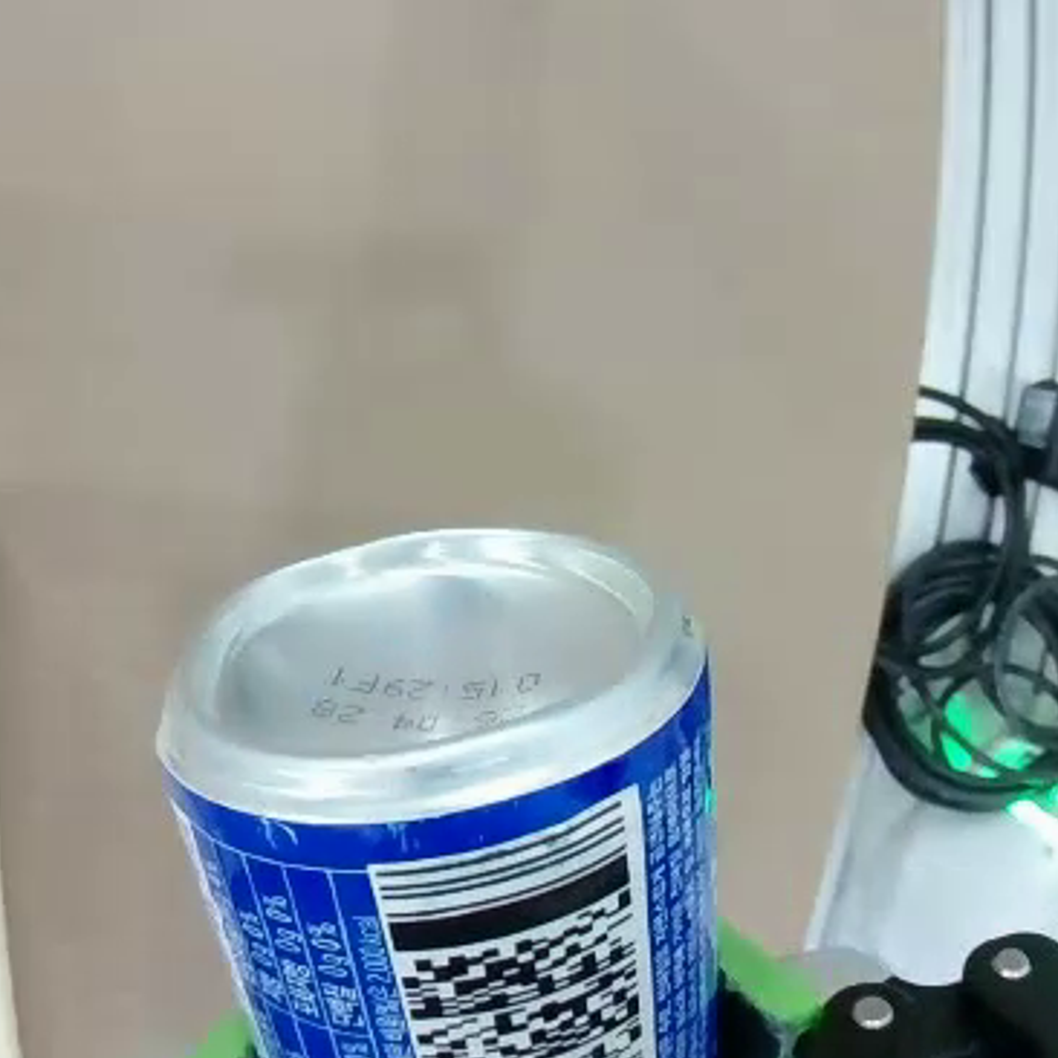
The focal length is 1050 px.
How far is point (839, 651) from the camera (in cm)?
38.7
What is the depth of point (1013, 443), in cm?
50.0
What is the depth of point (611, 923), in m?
0.09
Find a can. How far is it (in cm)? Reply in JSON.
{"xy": [437, 738], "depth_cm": 8.8}
